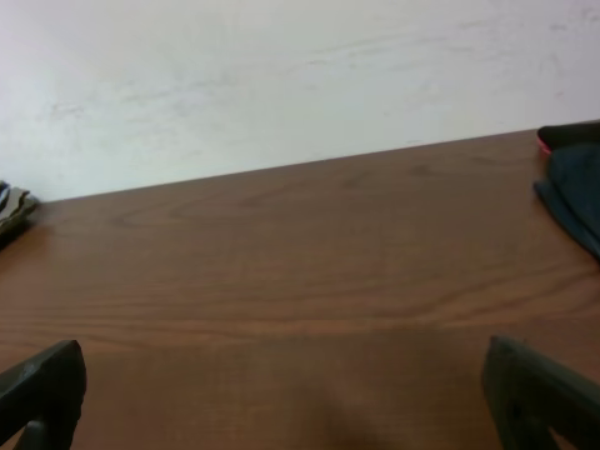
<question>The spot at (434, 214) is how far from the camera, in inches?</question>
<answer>I'd estimate 17.4 inches.</answer>
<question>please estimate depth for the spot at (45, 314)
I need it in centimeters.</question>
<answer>Somewhere near 40.5 centimeters.</answer>
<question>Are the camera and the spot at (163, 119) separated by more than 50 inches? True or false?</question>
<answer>False</answer>
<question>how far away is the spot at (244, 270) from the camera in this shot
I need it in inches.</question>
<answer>Depth: 16.3 inches.</answer>
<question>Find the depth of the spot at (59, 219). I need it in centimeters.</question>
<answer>Estimated at 60.1 centimeters.</answer>
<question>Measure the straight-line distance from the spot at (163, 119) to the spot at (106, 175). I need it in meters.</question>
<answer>About 0.145 meters apart.</answer>
